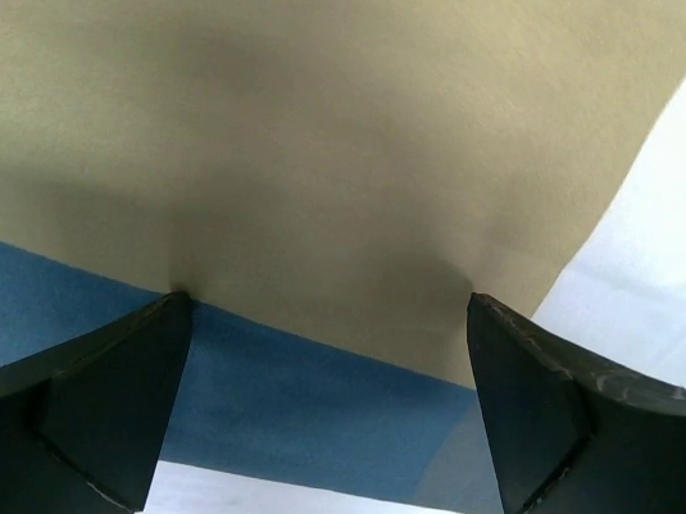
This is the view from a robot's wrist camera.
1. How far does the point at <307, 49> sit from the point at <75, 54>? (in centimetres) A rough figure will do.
The straight-line distance between the point at <75, 54> and the point at <307, 49> is 5 cm.
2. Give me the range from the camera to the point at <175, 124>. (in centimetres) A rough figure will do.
The camera sees the point at <175, 124> at a depth of 12 cm.
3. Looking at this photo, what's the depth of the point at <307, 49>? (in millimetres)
The distance between the lens and the point at <307, 49> is 118 mm.
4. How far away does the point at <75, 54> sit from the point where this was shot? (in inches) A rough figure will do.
From the lens, the point at <75, 54> is about 5 in away.
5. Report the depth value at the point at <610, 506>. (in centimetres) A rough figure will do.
The range from the camera to the point at <610, 506> is 7 cm.
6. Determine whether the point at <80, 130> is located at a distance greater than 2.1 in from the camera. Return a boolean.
True
